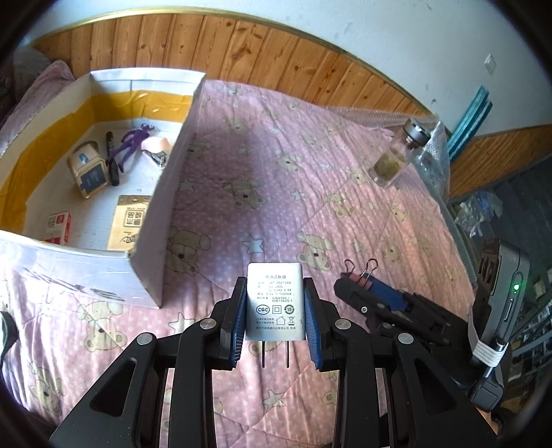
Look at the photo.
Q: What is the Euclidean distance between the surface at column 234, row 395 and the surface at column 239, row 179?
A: about 28.7 centimetres
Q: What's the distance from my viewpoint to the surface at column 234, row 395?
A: about 15.9 centimetres
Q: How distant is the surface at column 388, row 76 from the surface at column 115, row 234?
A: about 85.3 centimetres
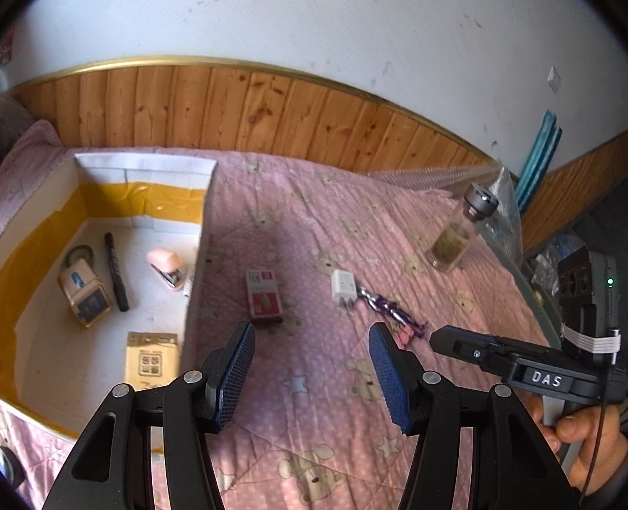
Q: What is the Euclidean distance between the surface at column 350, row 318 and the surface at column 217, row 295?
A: about 17.1 centimetres
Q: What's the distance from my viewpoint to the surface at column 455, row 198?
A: about 79.0 centimetres
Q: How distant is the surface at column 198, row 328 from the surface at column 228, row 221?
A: about 19.3 centimetres
